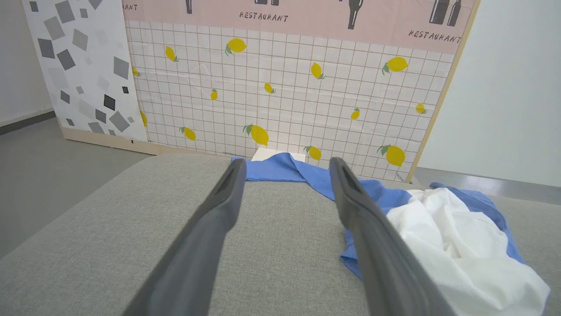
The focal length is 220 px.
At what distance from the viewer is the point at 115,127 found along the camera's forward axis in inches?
42.71

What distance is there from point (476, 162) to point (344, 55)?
90.3cm

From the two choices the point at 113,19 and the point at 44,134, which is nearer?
the point at 113,19

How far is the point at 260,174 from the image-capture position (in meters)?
0.40

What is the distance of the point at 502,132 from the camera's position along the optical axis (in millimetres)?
973

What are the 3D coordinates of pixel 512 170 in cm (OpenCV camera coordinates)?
(118.7, 10.5, 104.0)

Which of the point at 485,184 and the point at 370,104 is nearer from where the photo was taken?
the point at 370,104

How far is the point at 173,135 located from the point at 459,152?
4.643 feet

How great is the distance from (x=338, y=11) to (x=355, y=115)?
37.5cm

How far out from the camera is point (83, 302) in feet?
0.61

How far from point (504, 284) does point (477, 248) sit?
0.05 meters

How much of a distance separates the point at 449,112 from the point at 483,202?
2.833 feet

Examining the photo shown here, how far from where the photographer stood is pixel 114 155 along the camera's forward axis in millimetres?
1117

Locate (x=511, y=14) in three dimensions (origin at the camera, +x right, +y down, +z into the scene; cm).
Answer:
(90.7, -52.9, 77.7)

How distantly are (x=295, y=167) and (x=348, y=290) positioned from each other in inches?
9.90

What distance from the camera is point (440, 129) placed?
101.4 centimetres

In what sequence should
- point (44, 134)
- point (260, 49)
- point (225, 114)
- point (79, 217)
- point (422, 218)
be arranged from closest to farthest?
point (422, 218) < point (79, 217) < point (260, 49) < point (225, 114) < point (44, 134)

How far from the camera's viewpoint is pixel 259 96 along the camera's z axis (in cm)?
89.3

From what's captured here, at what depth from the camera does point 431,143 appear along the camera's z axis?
1047mm

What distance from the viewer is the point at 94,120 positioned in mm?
1088

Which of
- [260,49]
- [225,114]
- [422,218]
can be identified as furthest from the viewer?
[225,114]

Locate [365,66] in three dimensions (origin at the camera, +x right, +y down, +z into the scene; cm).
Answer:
(31.4, -30.2, 78.2)

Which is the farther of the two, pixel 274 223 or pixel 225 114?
pixel 225 114
